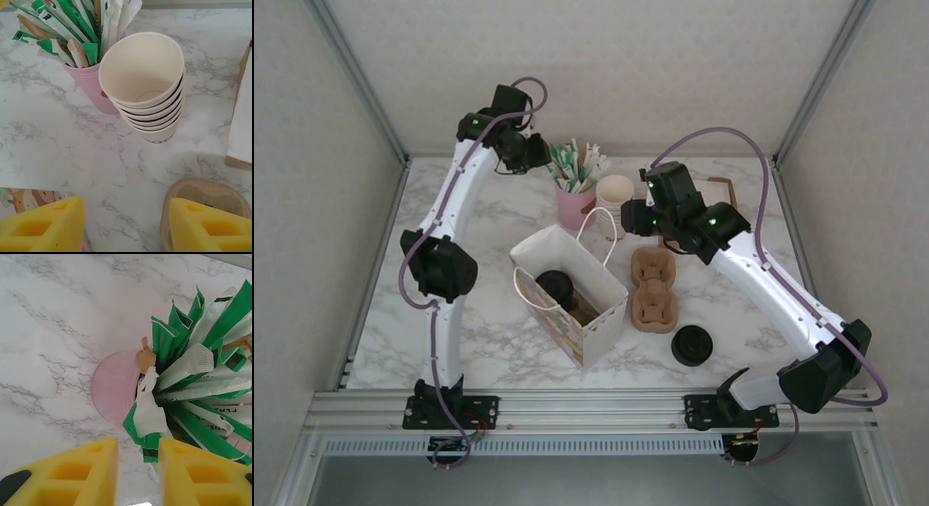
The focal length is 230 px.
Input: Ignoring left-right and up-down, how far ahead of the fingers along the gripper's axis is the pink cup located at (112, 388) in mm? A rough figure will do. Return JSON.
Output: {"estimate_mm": 121}
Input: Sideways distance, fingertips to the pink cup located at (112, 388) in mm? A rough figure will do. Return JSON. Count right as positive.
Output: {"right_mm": -28}
